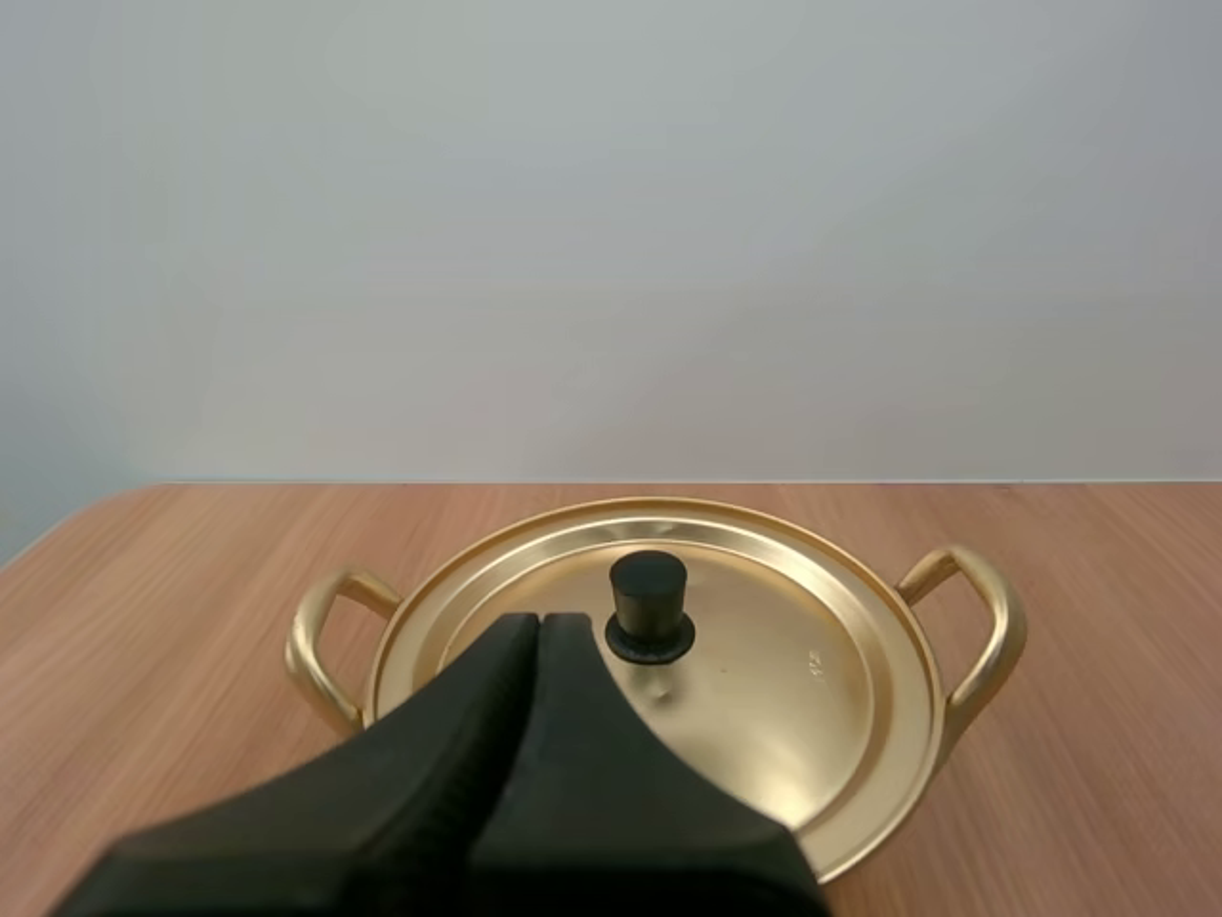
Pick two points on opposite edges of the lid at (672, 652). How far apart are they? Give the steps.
Real size ≈ 16.7 cm
Edges: (443, 568), (936, 749)
Apparent size = √((936 − 443)² + (749 − 568)²) = 525 px
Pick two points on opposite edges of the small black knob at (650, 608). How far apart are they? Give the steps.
Real size ≈ 3.3 cm
Edges: (650, 551), (650, 663)
Apparent size = 663 − 551 = 112 px
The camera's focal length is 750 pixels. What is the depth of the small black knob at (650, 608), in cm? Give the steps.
Depth = focal length × real size / apparent size = 750 × 3.3 / 112 = 22.1 cm
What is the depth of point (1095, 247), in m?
0.37
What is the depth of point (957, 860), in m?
0.24
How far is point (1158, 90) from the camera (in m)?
0.33
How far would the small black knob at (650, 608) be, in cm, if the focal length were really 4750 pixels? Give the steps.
Depth = focal length × real size / apparent size = 4750 × 3.3 / 112 = 140.0 cm
